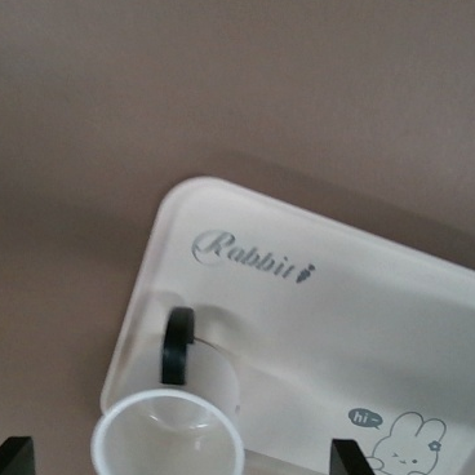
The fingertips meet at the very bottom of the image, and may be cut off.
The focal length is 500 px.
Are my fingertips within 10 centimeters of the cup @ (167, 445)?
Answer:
No
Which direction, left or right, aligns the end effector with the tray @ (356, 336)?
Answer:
right
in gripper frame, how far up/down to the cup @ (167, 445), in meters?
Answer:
0.084 down
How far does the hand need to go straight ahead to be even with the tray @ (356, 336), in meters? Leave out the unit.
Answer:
0.209
